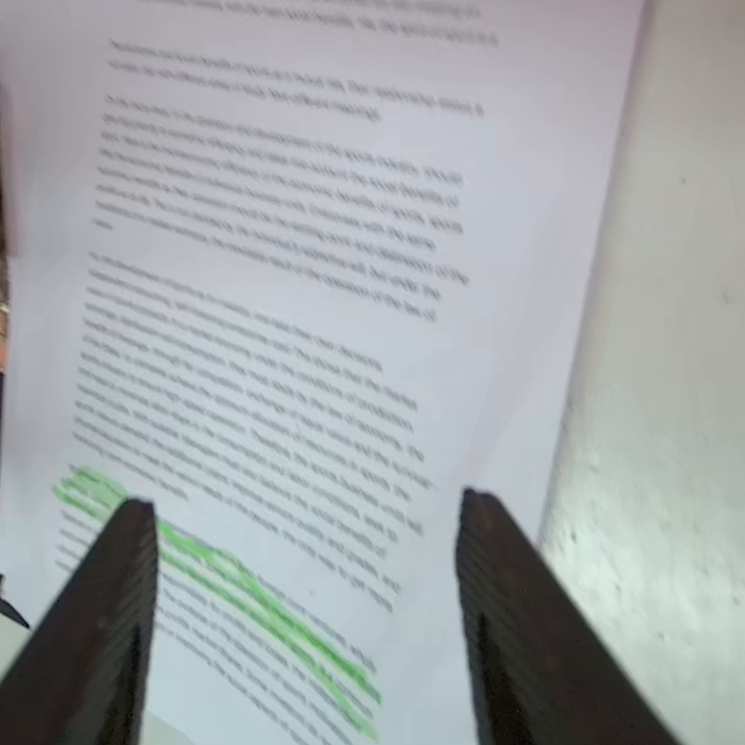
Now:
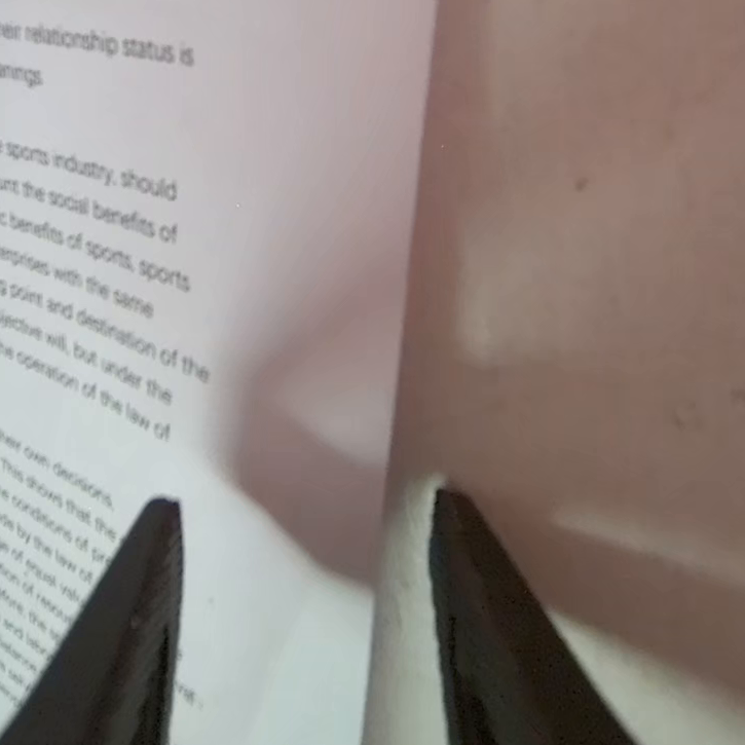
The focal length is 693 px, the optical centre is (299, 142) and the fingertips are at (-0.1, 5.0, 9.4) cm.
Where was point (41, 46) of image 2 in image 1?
[382, 99]
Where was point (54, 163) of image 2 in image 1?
[377, 162]
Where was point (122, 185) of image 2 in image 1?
[424, 175]
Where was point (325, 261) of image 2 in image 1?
[549, 217]
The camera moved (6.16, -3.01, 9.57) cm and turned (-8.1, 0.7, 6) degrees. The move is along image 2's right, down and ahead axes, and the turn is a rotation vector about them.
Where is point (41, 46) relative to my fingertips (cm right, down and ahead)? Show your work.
Match in image 1: (382, 99)
Lens distortion: small
Corrected for the turn = (382, 99) rotated by (8.1, -0.7, -6) degrees = (365, -9)
Shift in x = 365 - 41 = 324 px
Pixels from centre = 365 - 299 = 66 px
Depth = (focal length * move right - pixels from centre * move ahead) / shift = (693 * 6.16 - 66 * 9.57) / 324 = (4268.88 - 631.62) / 324 = 3637.26 / 324 = 11.2 cm
Right of the camera = (x - centre x) * depth / focal length = (41 - 299) * 11.2 / 693 = -4.2 cm
Down from the camera = (y - centre y) * depth / focal length = (46 - 142) * 11.2 / 693 = -1.6 cm
From the fingertips = (right, down, depth) - fingertips = (-4.2, -1.6, 11.2) - (-0.1, 5.0, 9.4) = (-4.1, -6.6, 1.8) cm
Would the fingertips close on that exact spot? no
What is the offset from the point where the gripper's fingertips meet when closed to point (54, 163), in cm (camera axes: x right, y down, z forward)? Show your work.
Match in image 1: (377, 162)
Lens distortion: small
Corrected for the turn = (377, 162) rotated by (8.1, -0.7, -6) degrees = (365, 56)
Shift in x = 365 - 54 = 311 px
Pixels from centre = 365 - 299 = 66 px
Depth = (focal length * move right - pixels from centre * move ahead) / shift = (693 * 6.16 - 66 * 9.57) / 311 = (4268.88 - 631.62) / 311 = 3637.26 / 311 = 11.7 cm
Right of the camera = (x - centre x) * depth / focal length = (54 - 299) * 11.7 / 693 = -4.1 cm
Down from the camera = (y - centre y) * depth / focal length = (163 - 142) * 11.7 / 693 = 0.4 cm
From the fingertips = (right, down, depth) - fingertips = (-4.1, 0.4, 11.7) - (-0.1, 5.0, 9.4) = (-4.0, -4.6, 2.3) cm
Would the fingertips close on that exact spot? no
